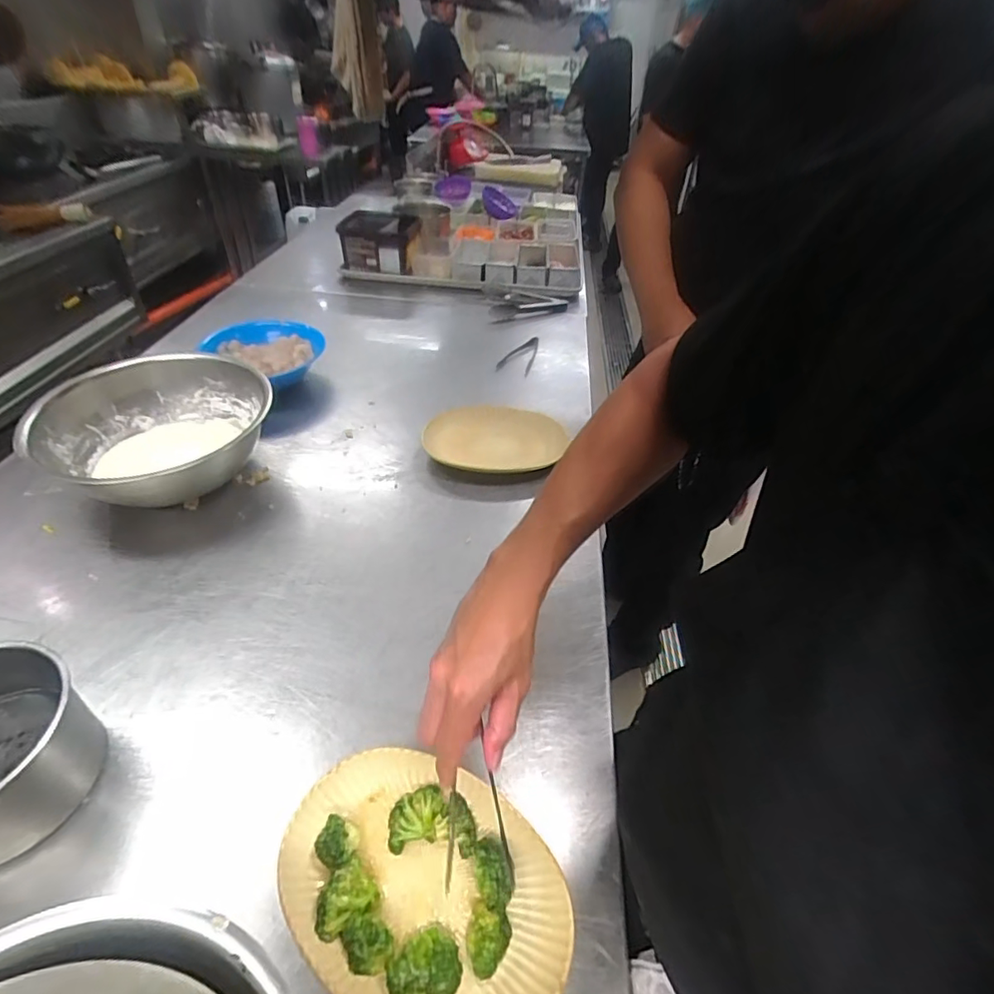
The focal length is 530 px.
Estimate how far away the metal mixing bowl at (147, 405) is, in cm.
76.4
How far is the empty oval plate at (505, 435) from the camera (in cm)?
86.7
